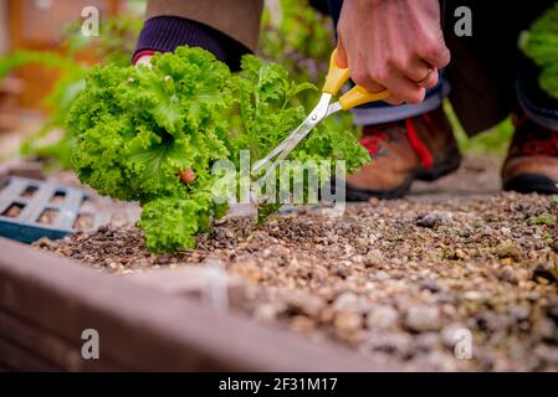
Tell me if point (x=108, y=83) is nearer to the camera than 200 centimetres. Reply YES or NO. YES
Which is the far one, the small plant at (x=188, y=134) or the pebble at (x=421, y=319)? the small plant
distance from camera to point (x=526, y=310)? approximately 93.4 centimetres
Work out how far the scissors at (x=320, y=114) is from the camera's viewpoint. approximately 119.0 centimetres
